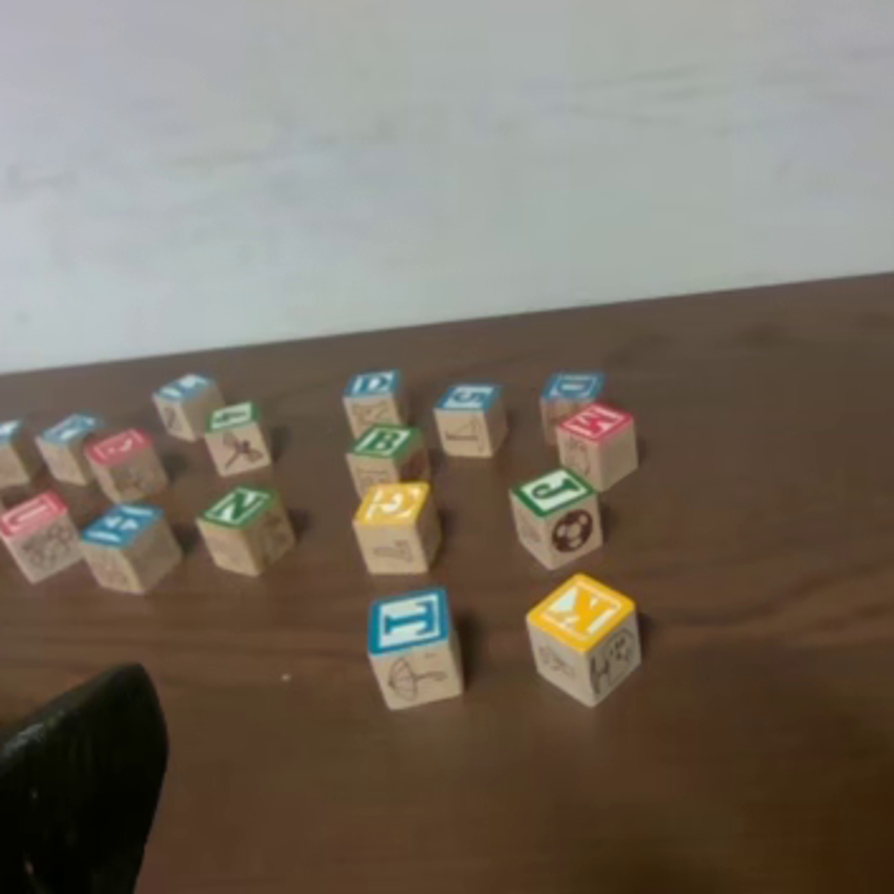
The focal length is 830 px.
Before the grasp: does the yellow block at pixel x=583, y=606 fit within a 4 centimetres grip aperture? yep
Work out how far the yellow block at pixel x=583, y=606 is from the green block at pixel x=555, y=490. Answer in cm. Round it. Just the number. 8
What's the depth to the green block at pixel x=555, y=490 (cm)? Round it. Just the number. 37
